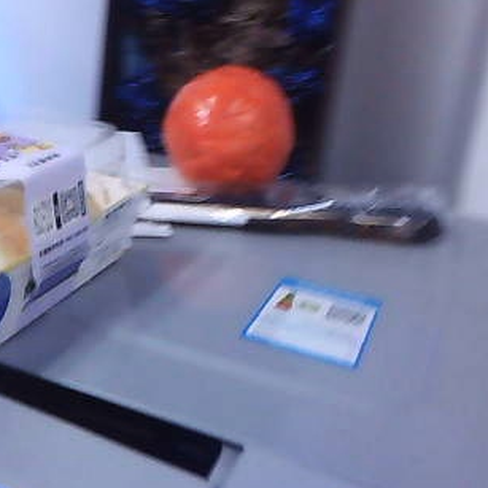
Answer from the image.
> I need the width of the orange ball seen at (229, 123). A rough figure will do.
Approx. 8 centimeters.
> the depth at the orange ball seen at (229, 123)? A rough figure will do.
Approx. 40 centimeters.
